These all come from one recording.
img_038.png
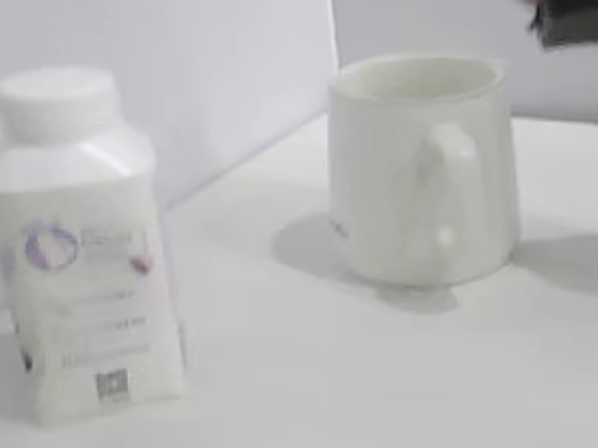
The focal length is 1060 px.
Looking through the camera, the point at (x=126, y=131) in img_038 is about 407 millimeters away.
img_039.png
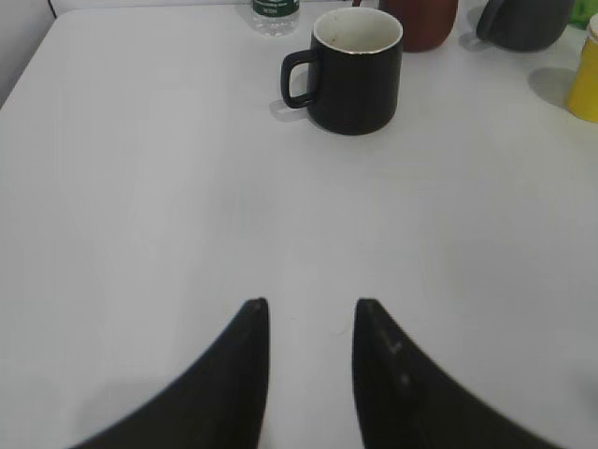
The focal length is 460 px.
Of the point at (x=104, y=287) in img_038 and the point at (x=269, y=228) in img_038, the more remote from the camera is the point at (x=269, y=228) in img_038.
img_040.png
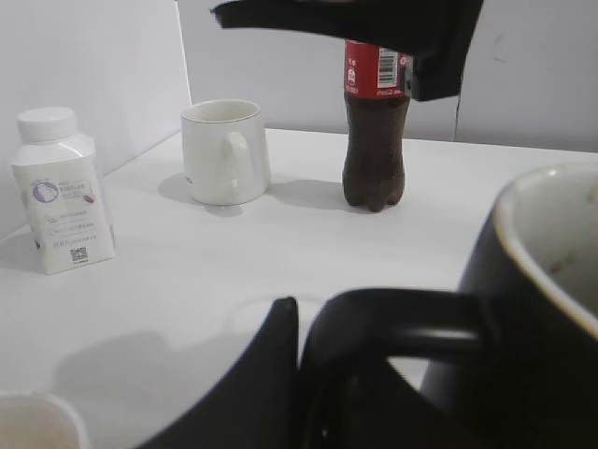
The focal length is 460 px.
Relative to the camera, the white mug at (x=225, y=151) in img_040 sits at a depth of 444 millimeters.
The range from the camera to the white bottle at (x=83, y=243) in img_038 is 391 millimeters.
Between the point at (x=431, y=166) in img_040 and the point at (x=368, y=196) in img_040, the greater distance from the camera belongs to the point at (x=431, y=166) in img_040.
